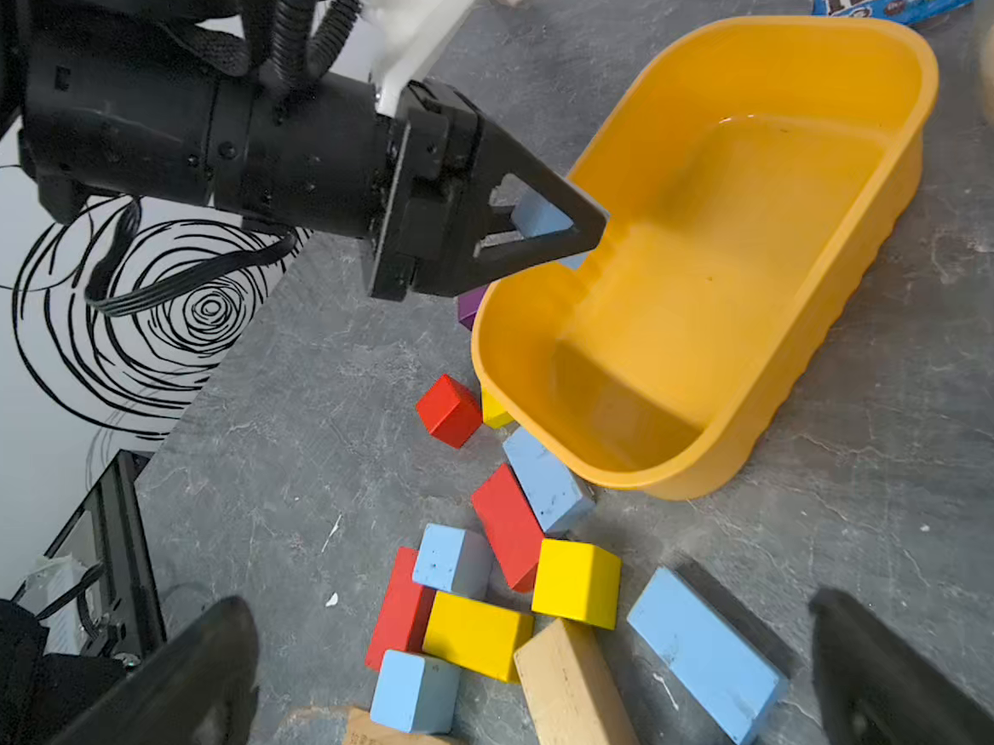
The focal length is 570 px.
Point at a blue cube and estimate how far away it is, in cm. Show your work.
Position in the image: (415, 699)
Edges: (377, 686), (455, 702)
Span in pixels = sqrt((455 - 377)^2 + (702 - 686)^2) = 80 px
Real span ≈ 4.0 cm
Depth = focal length * real span / span in pixels = 570 * 4.0 / 80 = 28.5 cm
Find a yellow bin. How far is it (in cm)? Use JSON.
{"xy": [749, 167], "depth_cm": 35.0}
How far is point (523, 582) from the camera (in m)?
0.295
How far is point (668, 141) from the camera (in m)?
0.373
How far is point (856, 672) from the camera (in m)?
0.083
